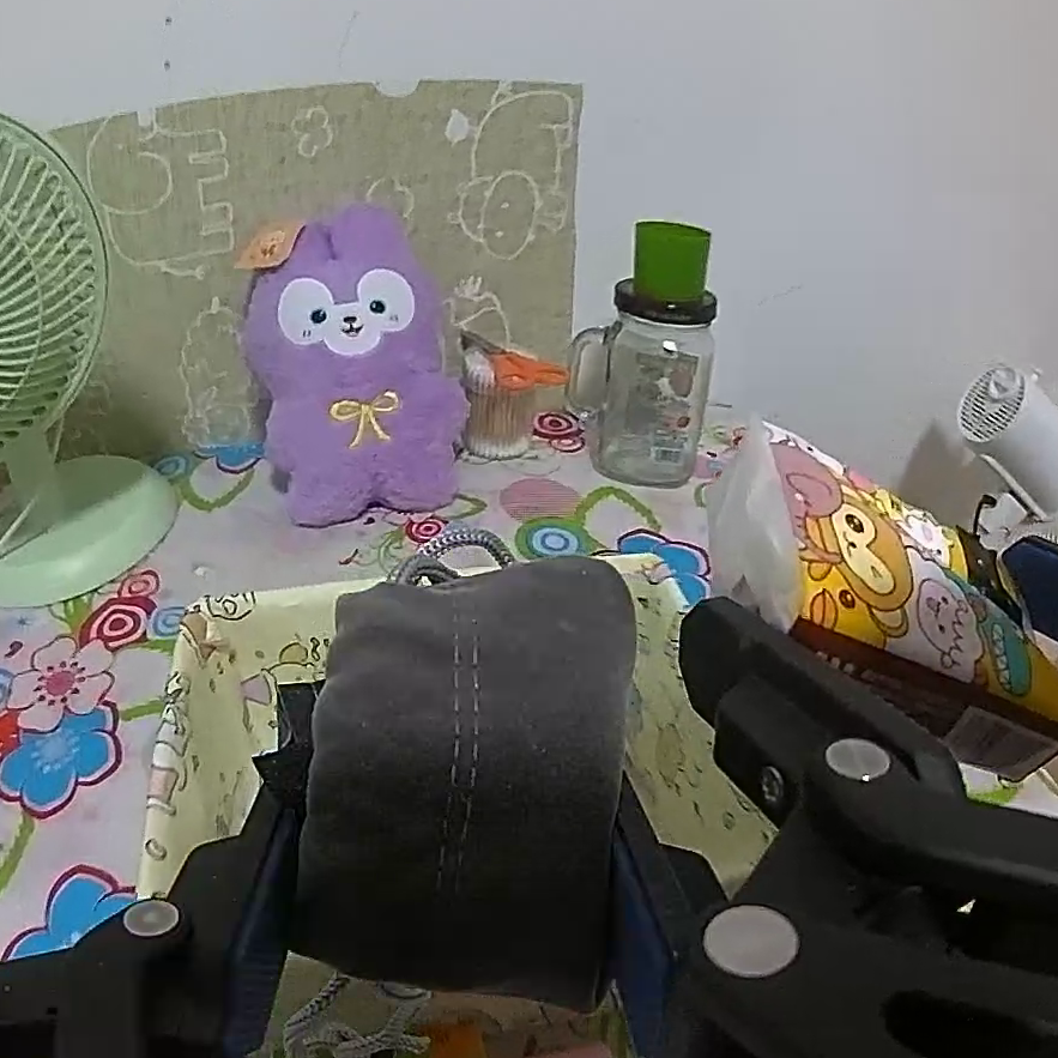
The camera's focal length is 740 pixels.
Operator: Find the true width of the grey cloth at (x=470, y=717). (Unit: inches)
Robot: 1.6 inches, roughly.
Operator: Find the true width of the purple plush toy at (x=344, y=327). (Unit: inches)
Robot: 4.8 inches, roughly.
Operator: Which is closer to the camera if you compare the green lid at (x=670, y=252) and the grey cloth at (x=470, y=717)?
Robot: That would be the grey cloth.
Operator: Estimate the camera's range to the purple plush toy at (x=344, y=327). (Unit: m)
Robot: Close to 0.455 metres.
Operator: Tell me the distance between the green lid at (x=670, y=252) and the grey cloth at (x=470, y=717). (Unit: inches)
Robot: ~16.9 inches
